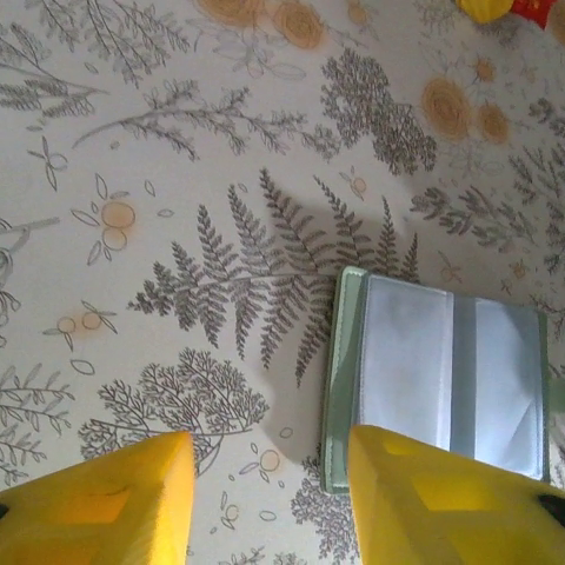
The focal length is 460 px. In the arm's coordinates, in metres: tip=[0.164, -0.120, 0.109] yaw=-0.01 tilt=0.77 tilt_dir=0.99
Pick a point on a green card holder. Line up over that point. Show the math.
Green card holder: at (341, 406)
Going straight down, the gripper lands at: (155, 410)
Gap right in the picture ≈ 0.085 m
Gap up in the picture ≈ -0.002 m
Picture right, in the arm's axes = (cos(yaw), sin(yaw)) = (cos(-0.01), sin(-0.01)) = (1.000, -0.010)
Picture up, in the arm's axes = (-sin(yaw), cos(yaw)) = (0.010, 1.000)
Move = gap right × picture right + gap up × picture up = 0.085 × (1.000, -0.010) + (-0.002) × (0.010, 1.000) = (0.085, -0.003) m
Goal = tip + move = (0.164, -0.120) + (0.085, -0.003) = (0.249, -0.123) m
Length of the move = √(0.085² + (-0.003)²) = 0.085 m
Lined up to begin with (within 0.02 m)? 0.085 ≥ 0.02, so no
